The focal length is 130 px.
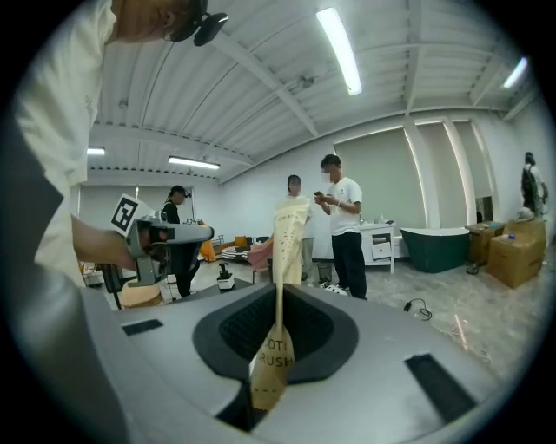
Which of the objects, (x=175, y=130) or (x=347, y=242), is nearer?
(x=347, y=242)

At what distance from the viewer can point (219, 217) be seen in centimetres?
470.6

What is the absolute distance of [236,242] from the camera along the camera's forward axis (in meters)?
4.237

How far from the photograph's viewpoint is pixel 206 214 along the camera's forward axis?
4319 mm

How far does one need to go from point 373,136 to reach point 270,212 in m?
3.027

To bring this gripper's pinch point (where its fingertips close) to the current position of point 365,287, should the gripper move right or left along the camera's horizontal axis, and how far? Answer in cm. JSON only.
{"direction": "right", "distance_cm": 92.2}

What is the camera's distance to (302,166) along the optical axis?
2.983 m

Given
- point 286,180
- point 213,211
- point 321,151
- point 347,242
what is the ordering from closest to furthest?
point 347,242, point 321,151, point 286,180, point 213,211

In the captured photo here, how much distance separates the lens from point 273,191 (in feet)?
11.359

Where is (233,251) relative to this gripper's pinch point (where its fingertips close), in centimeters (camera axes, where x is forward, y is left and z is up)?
(356.2, 134.1, -92.8)

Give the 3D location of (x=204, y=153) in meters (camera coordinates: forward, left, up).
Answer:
(2.479, 1.634, 1.420)

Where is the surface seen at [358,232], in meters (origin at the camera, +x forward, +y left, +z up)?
(1.254, -0.831, -0.150)

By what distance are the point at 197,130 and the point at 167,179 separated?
2.358m

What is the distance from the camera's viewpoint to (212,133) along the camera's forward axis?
6.976 ft

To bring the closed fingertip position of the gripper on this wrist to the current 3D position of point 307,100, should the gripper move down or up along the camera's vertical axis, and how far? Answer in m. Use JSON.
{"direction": "up", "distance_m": 1.989}

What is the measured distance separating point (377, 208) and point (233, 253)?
3.686m

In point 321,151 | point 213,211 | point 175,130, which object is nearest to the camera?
point 175,130

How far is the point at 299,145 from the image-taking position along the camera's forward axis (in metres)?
2.972

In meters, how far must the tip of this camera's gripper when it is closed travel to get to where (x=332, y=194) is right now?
1.465

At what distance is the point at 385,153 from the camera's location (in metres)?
2.015

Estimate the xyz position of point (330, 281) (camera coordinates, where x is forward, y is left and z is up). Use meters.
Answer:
(1.878, -0.809, -0.994)

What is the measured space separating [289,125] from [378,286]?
3.192m

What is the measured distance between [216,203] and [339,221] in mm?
4518

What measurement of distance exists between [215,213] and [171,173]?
2.045 meters

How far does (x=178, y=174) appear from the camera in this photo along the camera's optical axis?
3.503m

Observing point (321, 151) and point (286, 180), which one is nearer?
point (321, 151)
